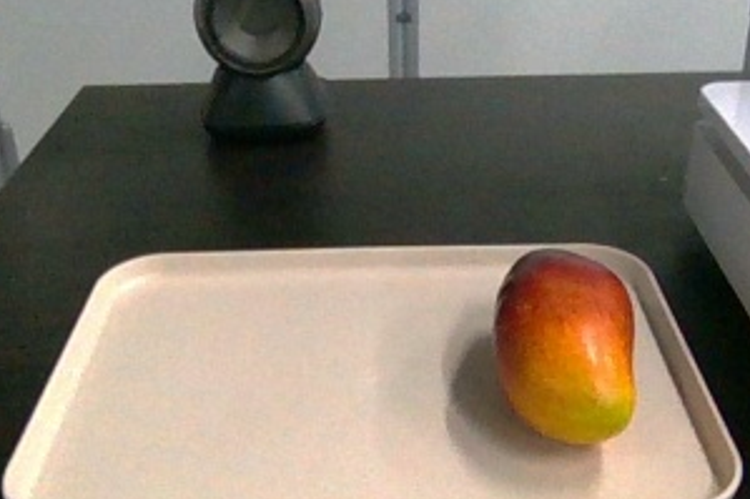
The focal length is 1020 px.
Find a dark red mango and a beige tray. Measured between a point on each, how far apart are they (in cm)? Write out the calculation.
Dark red mango: pixel (568, 344), depth ≈ 41.9 cm
Beige tray: pixel (292, 392), depth ≈ 48.2 cm
Offset across the image ≈ 12.3 cm
Depth offset = 48.2 - 41.9 = 6.3 cm
Straight-line distance = √(offset across the image² + depth offset²) = √(12.3² + 6.3²) = 13.8 cm
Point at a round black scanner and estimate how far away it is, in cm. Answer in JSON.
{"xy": [259, 41], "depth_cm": 73.8}
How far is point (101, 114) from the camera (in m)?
0.816
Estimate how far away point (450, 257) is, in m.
0.581
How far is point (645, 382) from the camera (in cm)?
47.7
